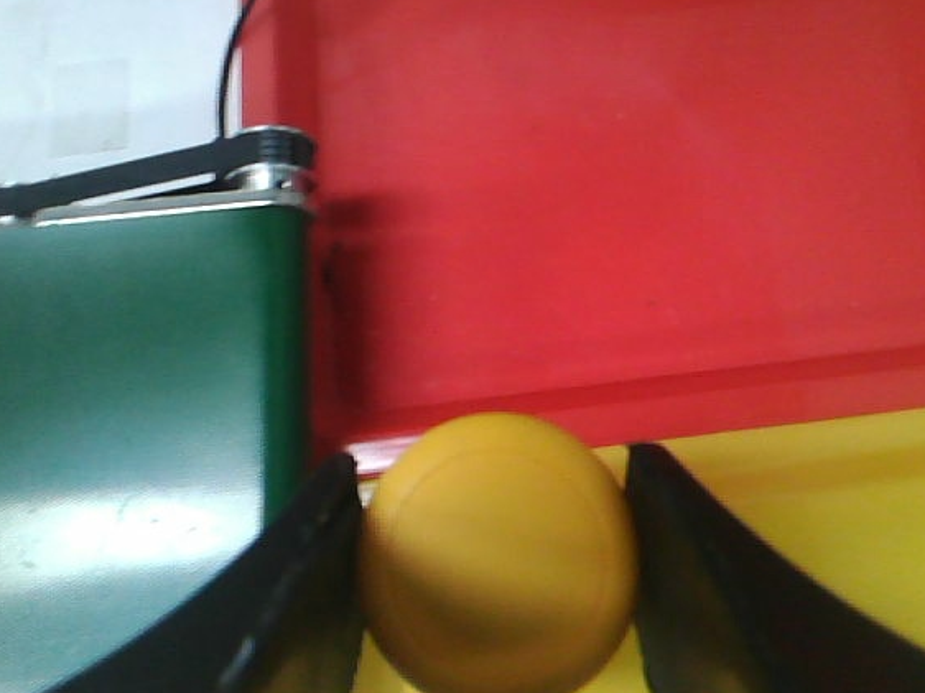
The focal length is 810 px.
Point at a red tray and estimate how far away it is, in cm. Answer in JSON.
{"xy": [669, 175], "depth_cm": 31.9}
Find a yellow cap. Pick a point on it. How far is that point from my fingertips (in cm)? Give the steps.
Where the fingertips would meet: at (508, 514), depth ≈ 11.7 cm
Yellow cap: at (497, 540), depth ≈ 9.5 cm
Ahead = object depth - fingertip depth = 9.5 - 11.7 = -2.2 cm
Right of the fingertips ≈ -0.2 cm
Down from the fingertips ≈ -0.3 cm
Straight-line distance = √(ahead² + right² + down²) = √((-2.2)² + (-0.2)² + (-0.3)²) = 2.2 cm
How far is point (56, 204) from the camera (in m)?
0.264
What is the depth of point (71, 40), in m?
0.342
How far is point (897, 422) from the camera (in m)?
0.264
